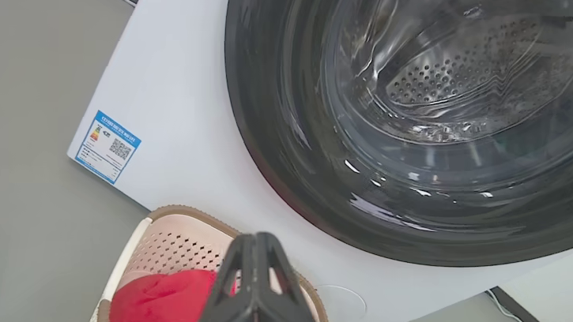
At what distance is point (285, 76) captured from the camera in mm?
470

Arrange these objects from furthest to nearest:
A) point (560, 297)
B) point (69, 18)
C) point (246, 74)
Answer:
point (560, 297) > point (69, 18) > point (246, 74)

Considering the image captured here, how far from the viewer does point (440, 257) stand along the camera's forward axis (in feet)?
1.778

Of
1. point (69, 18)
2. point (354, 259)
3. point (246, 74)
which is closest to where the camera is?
point (246, 74)

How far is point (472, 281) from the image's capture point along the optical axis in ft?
2.013

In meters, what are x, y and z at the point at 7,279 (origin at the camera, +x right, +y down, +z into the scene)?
(-0.354, 0.149, 0.458)

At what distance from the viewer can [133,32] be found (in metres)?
0.494

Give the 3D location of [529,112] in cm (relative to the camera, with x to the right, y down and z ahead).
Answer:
(28.7, -5.6, 48.7)

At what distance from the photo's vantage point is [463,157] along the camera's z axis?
528mm

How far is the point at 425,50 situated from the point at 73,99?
2.035 feet

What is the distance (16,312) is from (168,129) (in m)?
0.306

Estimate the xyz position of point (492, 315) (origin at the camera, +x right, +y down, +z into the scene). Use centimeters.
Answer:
(73.4, 54.6, 135.9)

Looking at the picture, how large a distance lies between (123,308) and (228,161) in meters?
0.247

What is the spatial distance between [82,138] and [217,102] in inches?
9.34

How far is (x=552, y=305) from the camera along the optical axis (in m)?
1.458

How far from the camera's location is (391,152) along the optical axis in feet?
1.736

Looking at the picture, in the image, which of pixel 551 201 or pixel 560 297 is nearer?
pixel 551 201

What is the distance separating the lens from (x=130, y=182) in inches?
24.35

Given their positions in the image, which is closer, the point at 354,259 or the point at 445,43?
the point at 445,43

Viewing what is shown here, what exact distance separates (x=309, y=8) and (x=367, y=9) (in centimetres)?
6.8

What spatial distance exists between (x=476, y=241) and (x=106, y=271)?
0.521m

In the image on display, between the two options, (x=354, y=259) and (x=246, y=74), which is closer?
(x=246, y=74)

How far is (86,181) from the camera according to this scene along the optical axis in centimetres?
63.7
